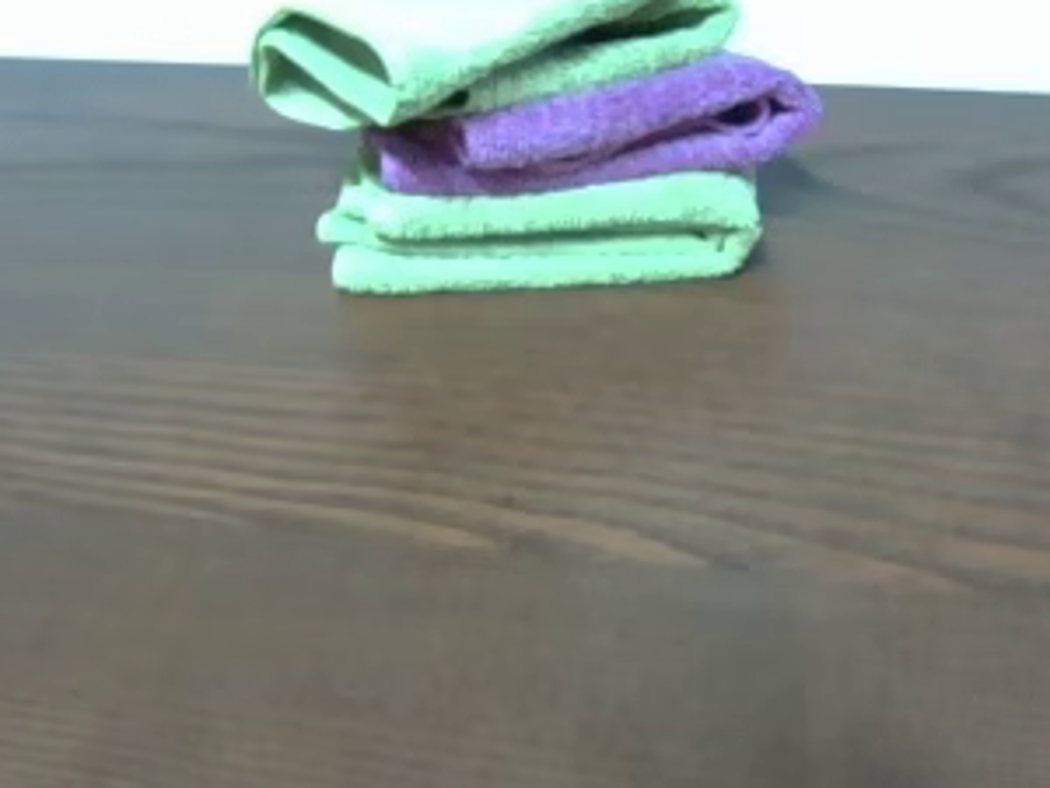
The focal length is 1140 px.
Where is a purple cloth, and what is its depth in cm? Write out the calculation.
Position in the image: (712, 113)
Edges: (390, 185), (814, 92)
Span in the image = sqrt((814 - 390)^2 + (185 - 92)^2) = 434 px
True span ≈ 16.1 cm
Depth = focal length * true span / span in the image = 1140 * 16.1 / 434 = 42.3 cm
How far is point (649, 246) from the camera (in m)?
0.43
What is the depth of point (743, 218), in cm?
42.2
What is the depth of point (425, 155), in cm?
39.9
